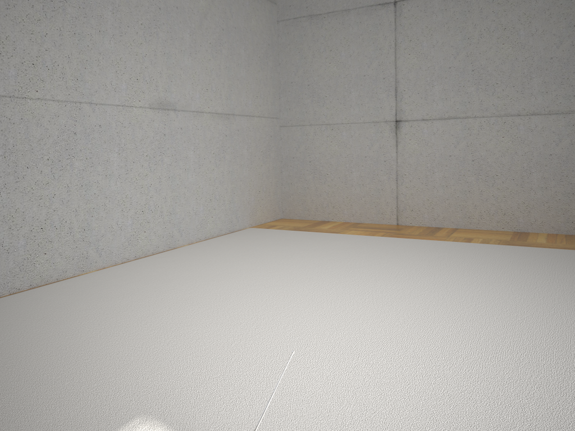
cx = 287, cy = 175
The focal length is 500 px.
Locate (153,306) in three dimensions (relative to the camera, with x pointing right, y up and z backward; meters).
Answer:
(-0.73, -0.71, -2.70)

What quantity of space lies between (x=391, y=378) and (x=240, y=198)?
3.48 m

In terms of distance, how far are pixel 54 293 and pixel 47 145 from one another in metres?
0.94

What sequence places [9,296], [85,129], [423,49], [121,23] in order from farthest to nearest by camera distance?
[423,49] > [121,23] > [85,129] > [9,296]

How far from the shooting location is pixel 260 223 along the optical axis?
549cm

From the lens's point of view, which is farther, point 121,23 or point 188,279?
point 121,23

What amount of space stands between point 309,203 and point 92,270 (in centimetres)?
276

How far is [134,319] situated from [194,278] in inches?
31.3

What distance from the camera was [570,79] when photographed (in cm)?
440

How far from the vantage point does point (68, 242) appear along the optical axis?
334 cm

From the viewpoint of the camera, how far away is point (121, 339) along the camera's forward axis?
7.33ft

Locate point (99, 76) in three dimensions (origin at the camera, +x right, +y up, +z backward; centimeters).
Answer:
(-135, 72, -356)

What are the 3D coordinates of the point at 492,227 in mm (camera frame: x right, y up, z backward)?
(1977, -499, -4782)

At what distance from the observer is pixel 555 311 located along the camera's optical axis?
246 cm

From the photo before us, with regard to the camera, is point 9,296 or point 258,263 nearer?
point 9,296

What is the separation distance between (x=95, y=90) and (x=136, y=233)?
113cm

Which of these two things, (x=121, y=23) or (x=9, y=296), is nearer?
(x=9, y=296)

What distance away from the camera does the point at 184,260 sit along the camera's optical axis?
150 inches

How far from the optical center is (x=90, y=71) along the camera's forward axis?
3.48 m

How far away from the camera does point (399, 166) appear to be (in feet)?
17.0

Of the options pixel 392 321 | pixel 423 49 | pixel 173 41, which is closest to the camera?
pixel 392 321

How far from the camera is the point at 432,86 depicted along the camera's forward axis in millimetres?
4974

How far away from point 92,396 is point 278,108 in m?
4.43
